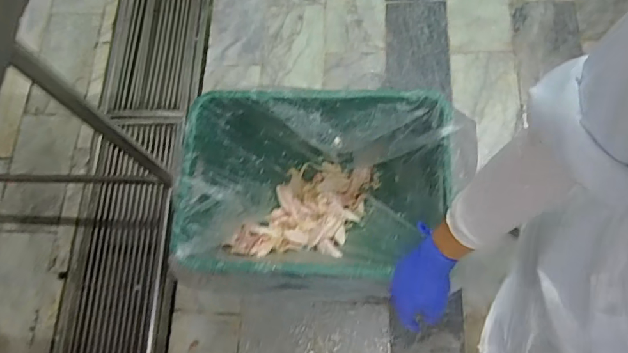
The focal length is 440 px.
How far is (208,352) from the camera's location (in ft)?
3.935

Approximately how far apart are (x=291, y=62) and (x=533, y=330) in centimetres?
100.8

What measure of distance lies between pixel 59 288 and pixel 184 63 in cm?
77.8

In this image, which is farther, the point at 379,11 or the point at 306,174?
the point at 379,11

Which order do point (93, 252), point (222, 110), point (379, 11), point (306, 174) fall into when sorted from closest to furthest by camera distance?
1. point (222, 110)
2. point (306, 174)
3. point (93, 252)
4. point (379, 11)

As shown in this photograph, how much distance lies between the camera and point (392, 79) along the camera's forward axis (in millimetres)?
1396

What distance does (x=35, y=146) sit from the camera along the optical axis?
1.415 m

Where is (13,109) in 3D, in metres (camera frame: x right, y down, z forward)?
(-0.979, -0.220, 1.451)

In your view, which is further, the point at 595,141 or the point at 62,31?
the point at 62,31

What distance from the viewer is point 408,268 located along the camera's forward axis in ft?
1.900

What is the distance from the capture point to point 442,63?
1395 mm

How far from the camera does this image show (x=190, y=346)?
1213 mm

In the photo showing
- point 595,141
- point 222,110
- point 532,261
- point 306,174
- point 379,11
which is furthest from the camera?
point 379,11

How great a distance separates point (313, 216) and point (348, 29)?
722 mm

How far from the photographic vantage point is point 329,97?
87.1 centimetres

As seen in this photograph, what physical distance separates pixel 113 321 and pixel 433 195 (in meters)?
0.993

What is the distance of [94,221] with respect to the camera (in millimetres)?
1343

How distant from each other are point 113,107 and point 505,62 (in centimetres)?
124.2

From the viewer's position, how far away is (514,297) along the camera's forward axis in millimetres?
824

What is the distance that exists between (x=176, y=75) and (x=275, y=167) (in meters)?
0.631

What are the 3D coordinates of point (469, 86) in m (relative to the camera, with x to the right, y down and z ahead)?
(0.476, -0.276, 1.364)

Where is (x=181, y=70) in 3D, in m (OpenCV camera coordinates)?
(-0.429, -0.342, 1.438)
